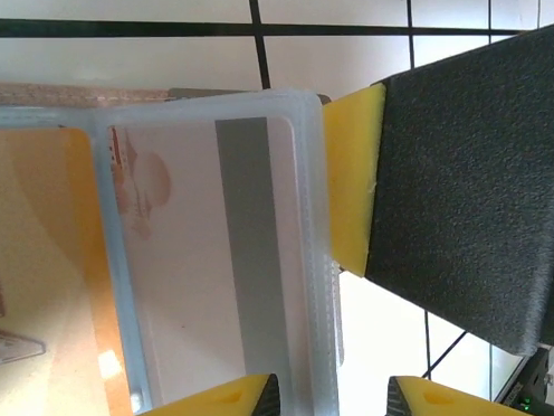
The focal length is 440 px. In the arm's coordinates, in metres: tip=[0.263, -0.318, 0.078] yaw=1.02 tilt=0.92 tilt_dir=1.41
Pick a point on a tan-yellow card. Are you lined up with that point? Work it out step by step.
Tan-yellow card: at (28, 300)
Where the gripper would land if lowered vertically: (164, 322)
Offset right in the image ≈ -0.038 m
Offset up in the image ≈ 0.019 m
Image right, in the arm's axes = (cos(yaw), sin(yaw)) = (cos(1.02), sin(1.02)) = (0.523, 0.852)
Image up, in the arm's axes = (-sin(yaw), cos(yaw)) = (-0.852, 0.523)
Move = offset right × image right + offset up × image up = -0.038 × (0.523, 0.852) + 0.019 × (-0.852, 0.523) = (-0.036, -0.022) m
New position = tip + move = (0.263, -0.318) + (-0.036, -0.022) = (0.227, -0.340) m
Length of the move = √((-0.036)² + (-0.022)²) = 0.042 m
Lined up (within 0.02 m)? 0.042 ≥ 0.02, so no
